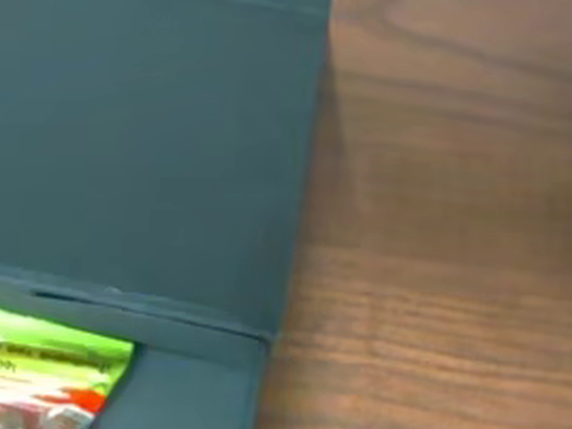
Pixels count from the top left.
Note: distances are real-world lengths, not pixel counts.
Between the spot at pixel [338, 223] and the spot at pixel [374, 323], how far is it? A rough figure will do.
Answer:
5 cm
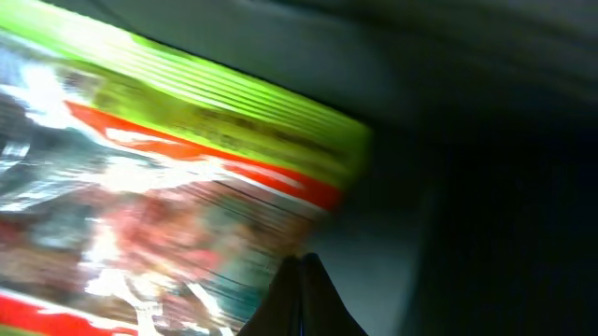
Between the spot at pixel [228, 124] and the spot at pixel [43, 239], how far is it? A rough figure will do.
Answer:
7 cm
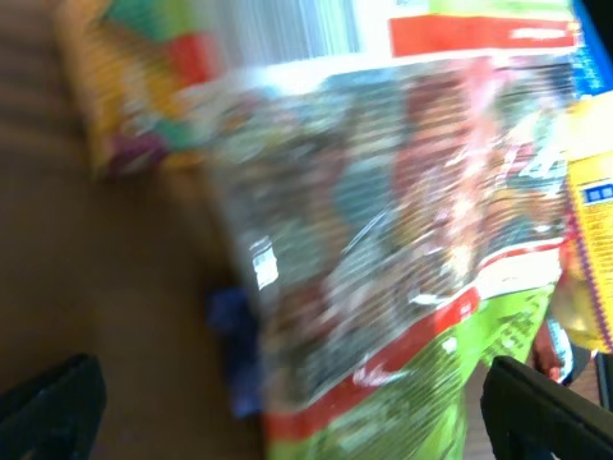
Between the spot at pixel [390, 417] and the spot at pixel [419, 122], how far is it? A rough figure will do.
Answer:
8 cm
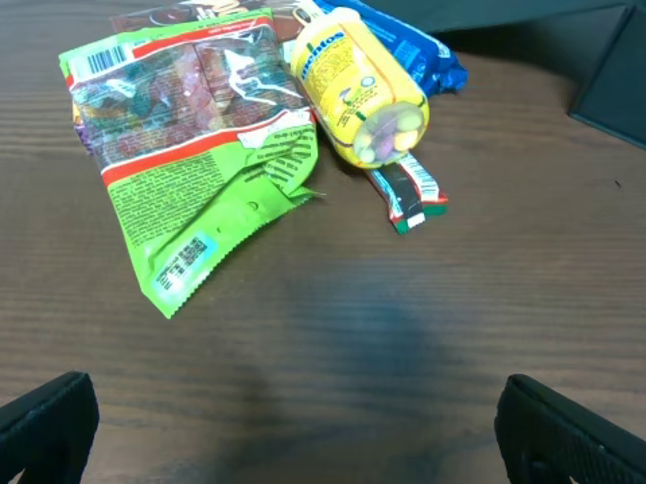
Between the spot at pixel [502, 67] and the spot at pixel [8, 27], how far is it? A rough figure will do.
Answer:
46 cm
